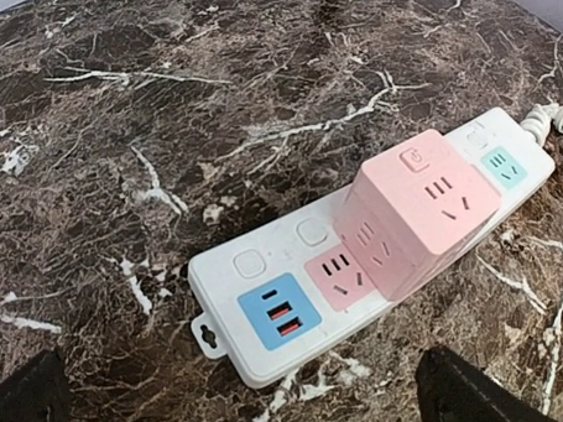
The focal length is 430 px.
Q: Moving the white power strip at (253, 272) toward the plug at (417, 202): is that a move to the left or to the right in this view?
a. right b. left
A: a.
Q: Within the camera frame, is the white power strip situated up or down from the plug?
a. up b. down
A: b.
